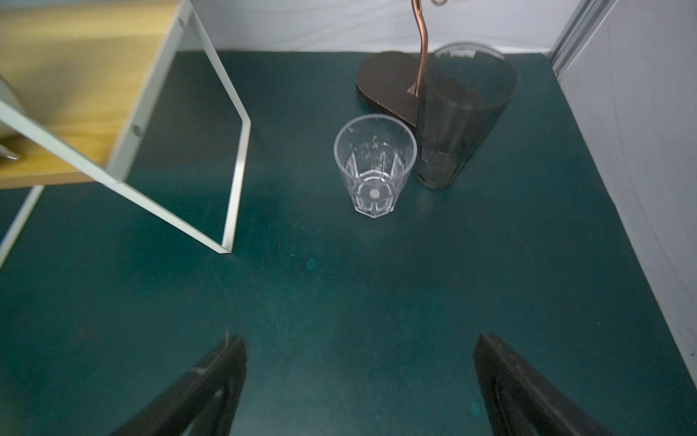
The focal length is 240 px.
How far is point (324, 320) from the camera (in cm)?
27.1
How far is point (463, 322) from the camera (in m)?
0.268
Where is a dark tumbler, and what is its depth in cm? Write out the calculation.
Location: (456, 135)
Edges: (421, 92), (487, 135)
Size in the image = √((487 - 421)² + (135 - 92)²) = 79 px
Actual size ≈ 7.8 cm
Depth = focal length · actual size / size in the image = 240 · 7.8 / 79 = 23.7 cm
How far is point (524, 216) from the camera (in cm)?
32.0
